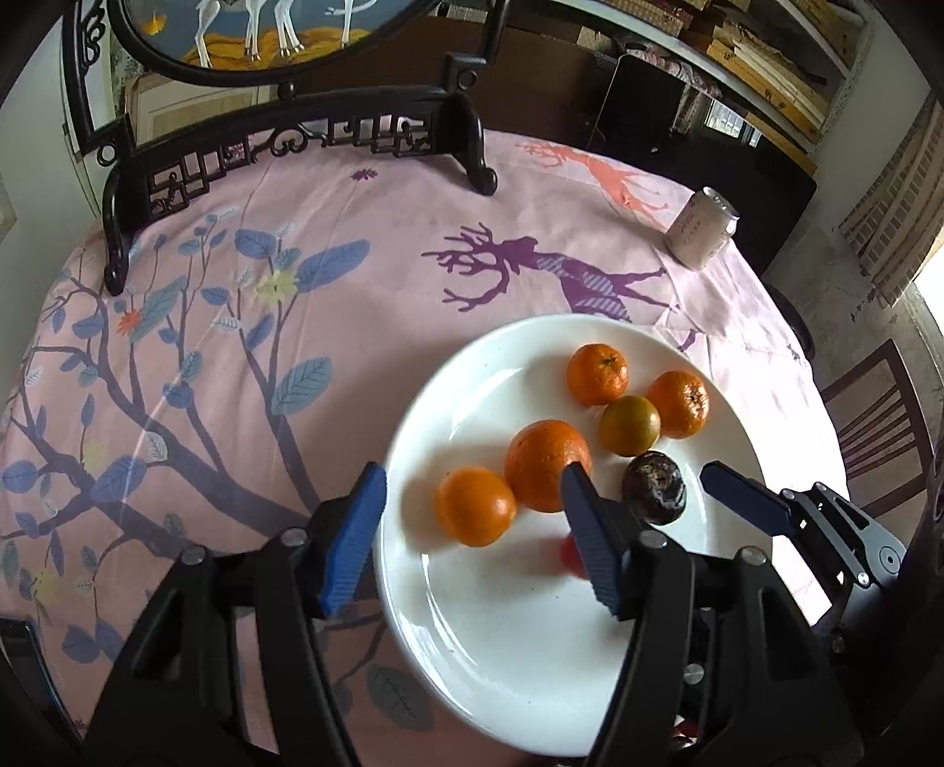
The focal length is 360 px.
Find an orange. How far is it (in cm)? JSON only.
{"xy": [538, 454], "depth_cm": 15.4}
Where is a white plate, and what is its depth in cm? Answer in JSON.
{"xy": [513, 640], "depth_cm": 14.0}
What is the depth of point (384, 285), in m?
0.235
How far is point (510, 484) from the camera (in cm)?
15.9
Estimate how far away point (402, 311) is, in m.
0.227
